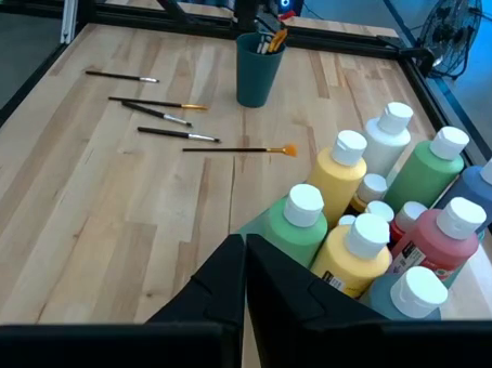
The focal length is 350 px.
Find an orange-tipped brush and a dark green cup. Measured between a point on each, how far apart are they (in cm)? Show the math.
Orange-tipped brush: pixel (288, 149), depth: about 55.8 cm
Dark green cup: pixel (257, 65), depth: about 56.3 cm
Offset in the image plane: about 14.5 cm
Depth offset = 56.3 - 55.8 = 0.5 cm
Total distance = sqrt(offset in the image plane^2 + depth offset^2) = sqrt(14.5^2 + 0.5^2) = 14.5 cm
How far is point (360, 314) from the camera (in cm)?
6.0
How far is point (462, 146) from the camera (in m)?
0.337
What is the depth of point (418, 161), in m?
0.360
